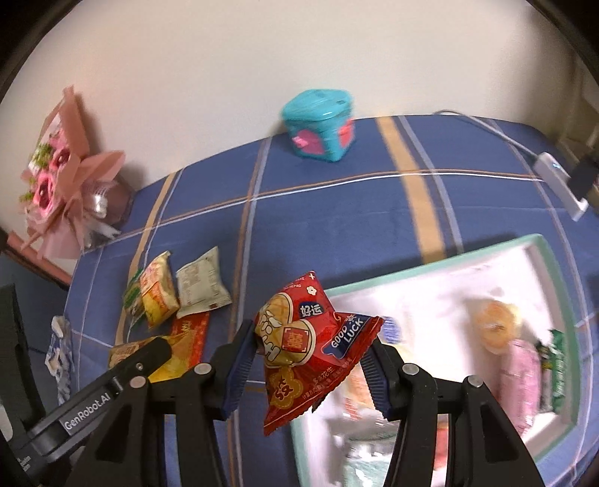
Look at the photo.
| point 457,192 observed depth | 22 centimetres |
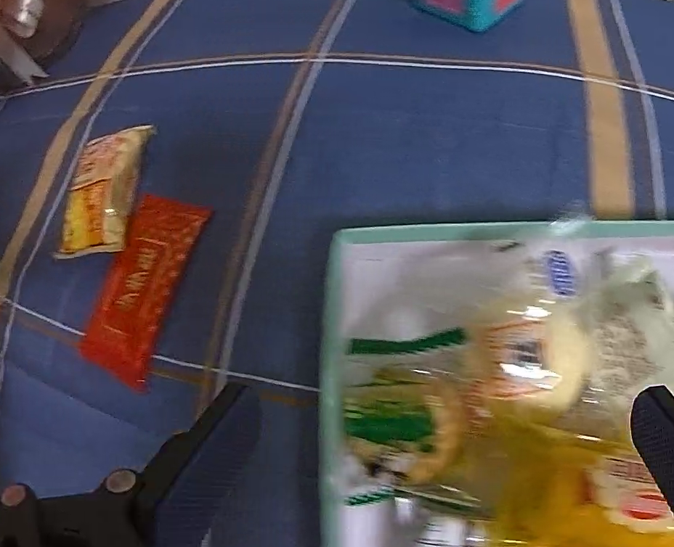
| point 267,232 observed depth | 26 centimetres |
